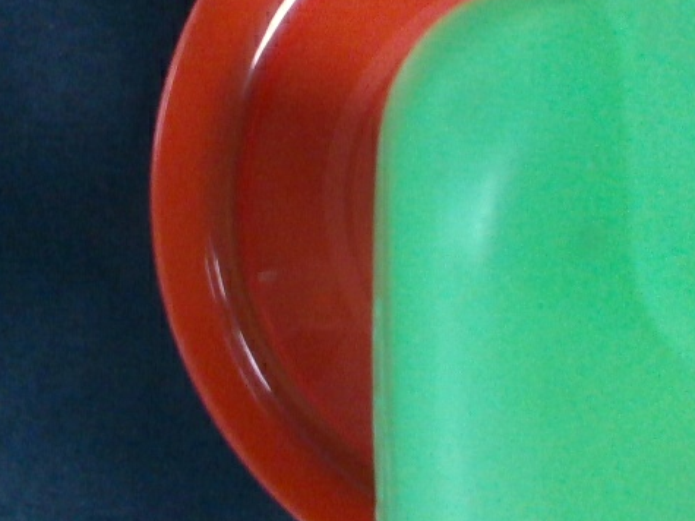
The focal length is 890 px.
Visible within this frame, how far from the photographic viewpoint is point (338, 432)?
0.693ft

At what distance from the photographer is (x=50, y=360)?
21.7 cm

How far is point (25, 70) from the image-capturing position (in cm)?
21.5

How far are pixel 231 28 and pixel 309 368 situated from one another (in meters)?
0.08

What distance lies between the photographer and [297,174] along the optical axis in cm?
21.1

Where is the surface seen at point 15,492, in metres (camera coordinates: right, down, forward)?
(-0.080, 0.056, 0.218)

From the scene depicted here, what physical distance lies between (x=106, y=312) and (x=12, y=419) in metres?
0.03

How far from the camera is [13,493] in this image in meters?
0.22

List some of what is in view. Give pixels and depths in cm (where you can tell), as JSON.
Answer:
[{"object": "bright green can", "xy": [594, 290]}, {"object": "red-orange plate", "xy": [207, 262], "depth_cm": 20.4}]

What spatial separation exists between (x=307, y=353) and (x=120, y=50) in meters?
0.09

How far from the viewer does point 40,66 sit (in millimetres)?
215

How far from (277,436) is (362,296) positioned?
3.8 centimetres

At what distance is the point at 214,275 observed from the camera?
0.671 ft

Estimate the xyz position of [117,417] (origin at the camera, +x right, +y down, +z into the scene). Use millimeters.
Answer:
(-55, 38, 216)

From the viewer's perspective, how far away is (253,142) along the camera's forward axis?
0.21m
